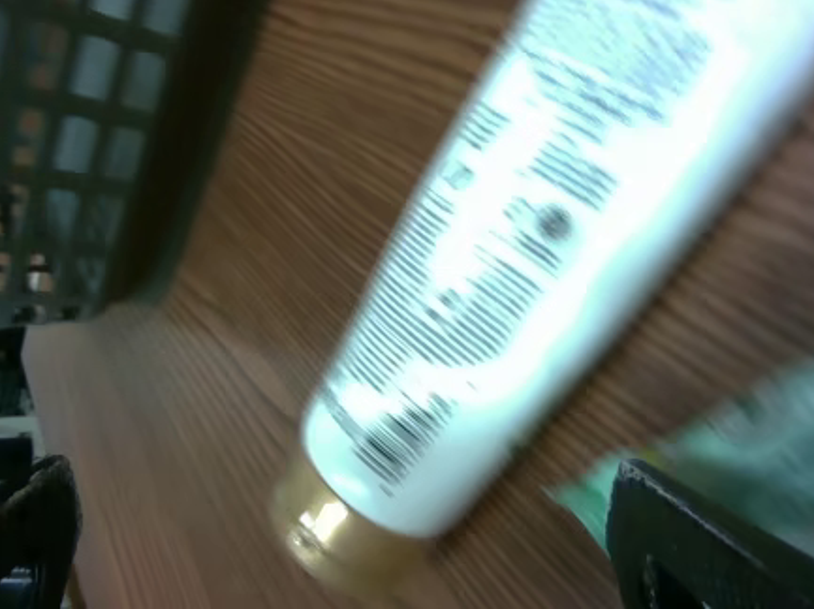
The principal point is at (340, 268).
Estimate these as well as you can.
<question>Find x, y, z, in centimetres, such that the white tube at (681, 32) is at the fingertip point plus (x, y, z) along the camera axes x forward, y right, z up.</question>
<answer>2.8, 6.9, 8.3</answer>
